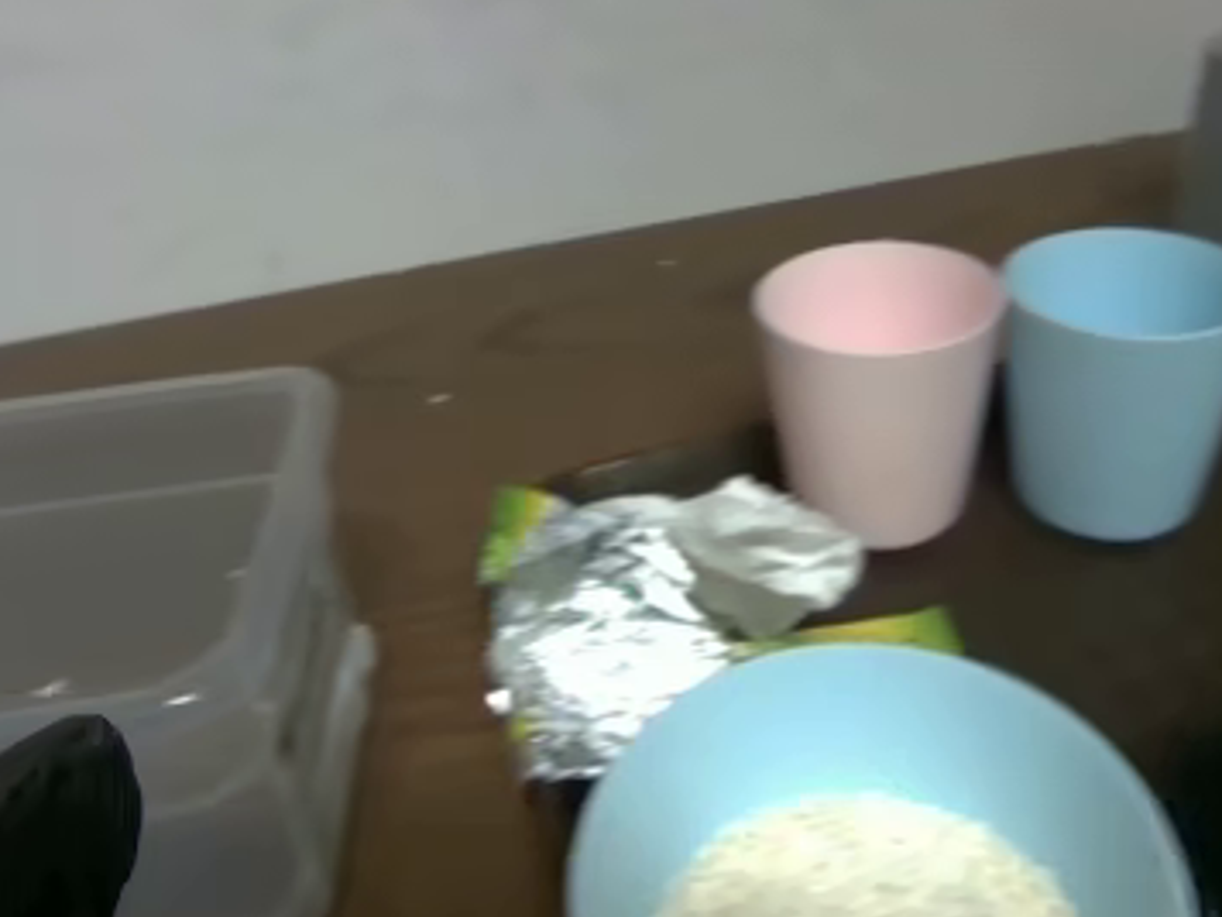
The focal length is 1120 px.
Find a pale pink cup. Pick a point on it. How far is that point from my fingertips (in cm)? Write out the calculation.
Where the fingertips would meet: at (652, 770), depth ~ 9.5 cm
Pale pink cup: at (880, 310), depth ~ 37.9 cm
Forward = object depth - fingertip depth = 37.9 - 9.5 = 28.4 cm
Right of the fingertips ~ 7.4 cm
Down from the fingertips ~ -5.6 cm
Total distance = sqrt(forward**2 + right**2 + down**2) = sqrt(28.4**2 + 7.4**2 + (-5.6)**2) = 29.9 cm
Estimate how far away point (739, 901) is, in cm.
25.3
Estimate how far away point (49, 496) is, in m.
0.324
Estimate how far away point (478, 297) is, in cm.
57.2
